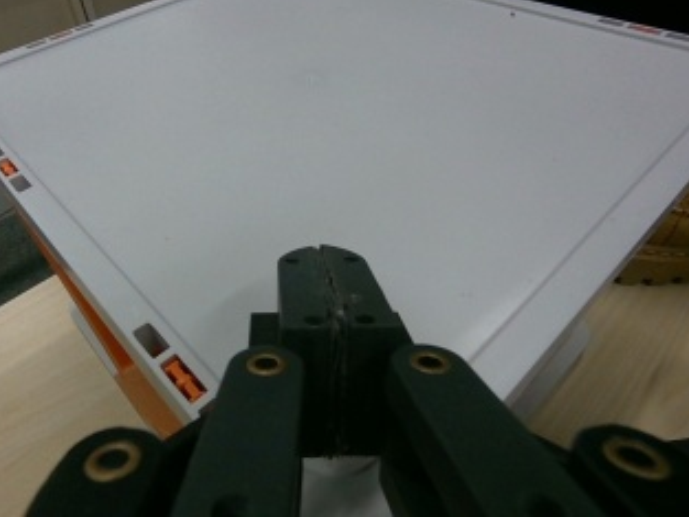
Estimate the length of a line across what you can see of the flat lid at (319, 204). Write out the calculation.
Actual size: about 18.5 cm
Edge pixels: (20, 204), (670, 204)
Size in the image = 670 - 20 = 650 px
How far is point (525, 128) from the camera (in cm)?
16.0
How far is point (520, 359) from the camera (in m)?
0.099
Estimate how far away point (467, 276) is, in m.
0.118
